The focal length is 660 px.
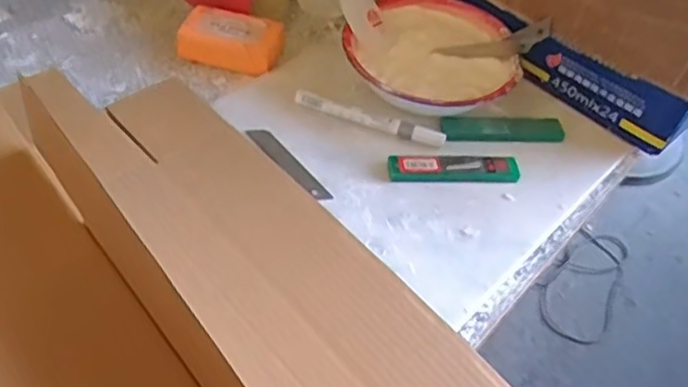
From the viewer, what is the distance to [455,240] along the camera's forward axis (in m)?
0.53

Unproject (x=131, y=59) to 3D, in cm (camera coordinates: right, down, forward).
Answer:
(-21.6, -13.6, 66.9)

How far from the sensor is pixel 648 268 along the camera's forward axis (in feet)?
4.94

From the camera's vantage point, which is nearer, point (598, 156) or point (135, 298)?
point (135, 298)

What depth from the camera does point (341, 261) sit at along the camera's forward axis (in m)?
0.50

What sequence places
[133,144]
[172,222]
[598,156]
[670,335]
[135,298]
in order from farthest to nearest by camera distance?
[670,335]
[598,156]
[133,144]
[172,222]
[135,298]

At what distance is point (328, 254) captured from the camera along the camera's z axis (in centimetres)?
50.8

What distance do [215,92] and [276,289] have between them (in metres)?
0.24

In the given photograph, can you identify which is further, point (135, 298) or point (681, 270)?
point (681, 270)

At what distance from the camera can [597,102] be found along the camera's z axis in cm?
63.5

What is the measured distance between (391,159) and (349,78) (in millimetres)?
114

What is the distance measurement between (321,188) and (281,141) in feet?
0.21

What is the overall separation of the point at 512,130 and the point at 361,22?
7.01 inches

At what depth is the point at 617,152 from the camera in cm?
63.1

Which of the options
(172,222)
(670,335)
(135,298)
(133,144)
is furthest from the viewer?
(670,335)

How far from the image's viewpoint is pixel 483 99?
594 millimetres

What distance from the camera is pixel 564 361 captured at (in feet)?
4.45

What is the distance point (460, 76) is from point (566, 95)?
116mm

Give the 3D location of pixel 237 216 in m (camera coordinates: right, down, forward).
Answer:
(-0.086, 0.018, 0.526)

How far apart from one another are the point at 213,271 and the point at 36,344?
0.12 meters

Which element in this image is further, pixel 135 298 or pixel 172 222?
pixel 172 222

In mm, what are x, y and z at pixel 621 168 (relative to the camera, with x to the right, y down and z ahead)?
(265, -24, 627)

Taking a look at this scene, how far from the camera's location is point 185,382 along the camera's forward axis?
1.366 ft
